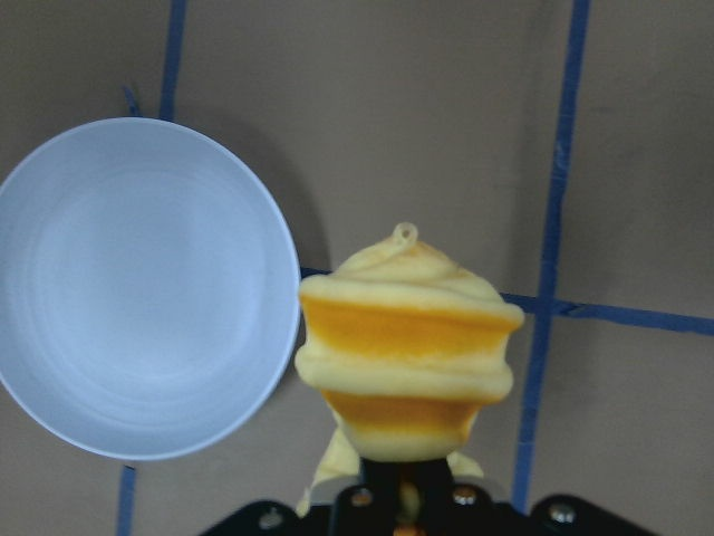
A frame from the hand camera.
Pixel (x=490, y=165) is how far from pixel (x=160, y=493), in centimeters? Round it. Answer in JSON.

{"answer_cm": 30}

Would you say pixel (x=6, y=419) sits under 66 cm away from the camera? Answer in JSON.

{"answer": true}

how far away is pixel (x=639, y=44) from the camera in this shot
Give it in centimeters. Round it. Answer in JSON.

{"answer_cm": 30}

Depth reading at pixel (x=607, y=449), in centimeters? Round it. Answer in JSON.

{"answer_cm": 31}

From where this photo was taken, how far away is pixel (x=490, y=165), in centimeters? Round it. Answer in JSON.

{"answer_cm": 31}

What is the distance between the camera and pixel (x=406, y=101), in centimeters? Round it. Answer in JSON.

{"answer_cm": 31}

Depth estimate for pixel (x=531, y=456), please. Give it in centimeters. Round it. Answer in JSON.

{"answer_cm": 32}

